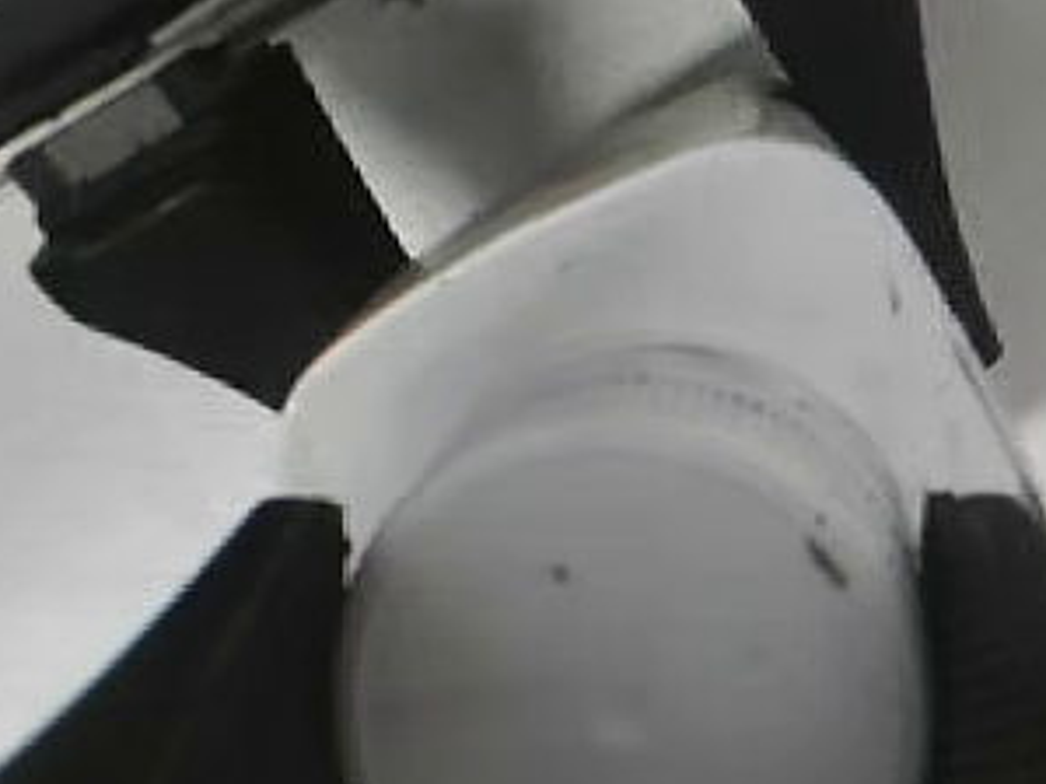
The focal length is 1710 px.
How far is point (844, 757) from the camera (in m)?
0.10
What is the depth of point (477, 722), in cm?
10.5
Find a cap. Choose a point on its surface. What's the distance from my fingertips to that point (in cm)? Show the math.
Where the fingertips would meet: at (639, 625), depth ≈ 12.1 cm
Cap: at (631, 698), depth ≈ 10.3 cm
Ahead = object depth − fingertip depth = 10.3 − 12.1 = -1.8 cm
Right of the fingertips ≈ 0.0 cm
Down from the fingertips ≈ 0.1 cm
Total distance = √(ahead² + right² + down²) = √((-1.8)² + 0.0² + 0.1²) = 1.8 cm
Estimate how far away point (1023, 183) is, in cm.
21.7
